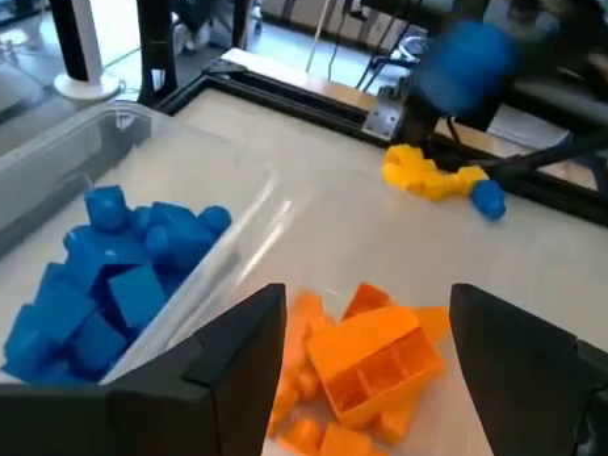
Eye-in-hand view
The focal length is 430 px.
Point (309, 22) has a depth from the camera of 343.3 cm.
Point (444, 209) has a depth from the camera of 61.7 cm.
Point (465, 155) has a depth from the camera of 71.7 cm.
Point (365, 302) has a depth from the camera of 40.8 cm.
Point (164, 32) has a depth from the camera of 195.8 cm.
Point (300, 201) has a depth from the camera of 57.7 cm.
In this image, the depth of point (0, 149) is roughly 182.2 cm.
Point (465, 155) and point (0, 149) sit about 191.5 cm from each other.
